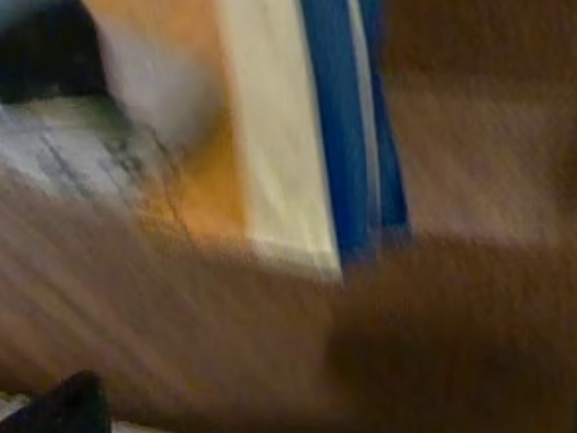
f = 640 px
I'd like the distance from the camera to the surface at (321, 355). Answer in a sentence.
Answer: The camera sees the surface at (321, 355) at a depth of 12.7 cm.
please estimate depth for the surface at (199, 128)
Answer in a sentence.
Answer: Along the camera's viewing axis, the surface at (199, 128) is 6.6 cm out.
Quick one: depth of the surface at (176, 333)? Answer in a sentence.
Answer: The surface at (176, 333) is at a depth of 13.1 cm.
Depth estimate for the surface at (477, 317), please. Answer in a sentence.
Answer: Along the camera's viewing axis, the surface at (477, 317) is 11.9 cm out.
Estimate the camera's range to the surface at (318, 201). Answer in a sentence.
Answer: The surface at (318, 201) appears at a camera distance of 7.2 cm.
